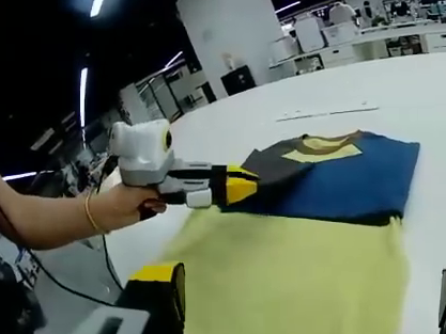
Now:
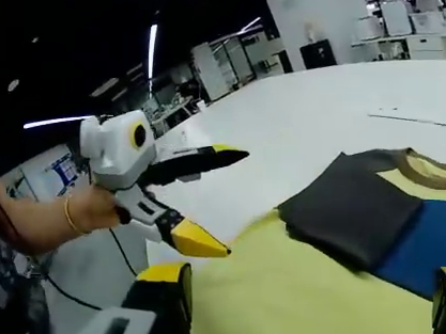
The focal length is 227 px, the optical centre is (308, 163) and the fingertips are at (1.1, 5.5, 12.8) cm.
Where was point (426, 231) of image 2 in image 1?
[317, 180]
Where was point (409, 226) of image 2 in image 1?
[304, 181]
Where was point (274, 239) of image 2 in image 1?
[210, 217]
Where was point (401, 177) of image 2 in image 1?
[299, 154]
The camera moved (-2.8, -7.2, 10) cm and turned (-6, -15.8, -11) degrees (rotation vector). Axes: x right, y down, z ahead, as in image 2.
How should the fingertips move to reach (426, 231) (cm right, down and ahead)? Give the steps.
Match in image 1: (317, 180)
Lens distortion: too large to triangulate
Depth ≈ 21.7 cm
Right of the camera ≈ 12.9 cm
Down from the camera ≈ 7.4 cm
Offset = (right, down, depth) - fingertips = (12.9, 7.4, 21.7) - (1.1, 5.5, 12.8) = (11.8, 1.9, 8.9) cm
Would closing now pinch that exact spot? no
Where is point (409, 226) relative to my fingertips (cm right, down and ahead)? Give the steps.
Match in image 1: (304, 181)
Lens distortion: too large to triangulate
Depth ≈ 23.1 cm
Right of the camera ≈ 11.3 cm
Down from the camera ≈ 7.1 cm
Offset = (right, down, depth) - fingertips = (11.3, 7.1, 23.1) - (1.1, 5.5, 12.8) = (10.2, 1.6, 10.3) cm
Would closing now pinch that exact spot? no
